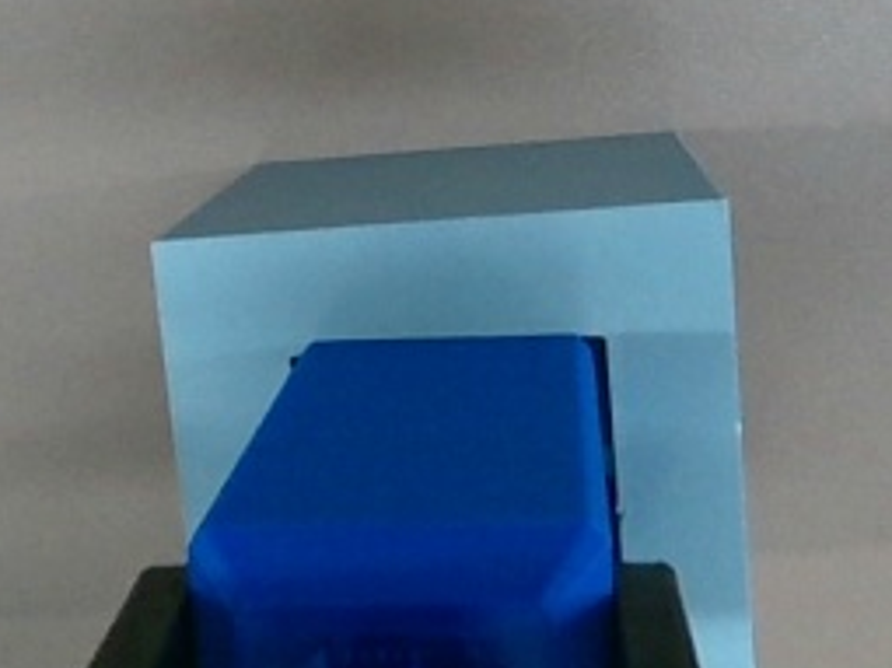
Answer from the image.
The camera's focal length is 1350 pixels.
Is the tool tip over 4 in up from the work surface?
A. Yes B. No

A.

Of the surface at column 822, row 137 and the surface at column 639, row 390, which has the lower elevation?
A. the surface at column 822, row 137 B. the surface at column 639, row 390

A.

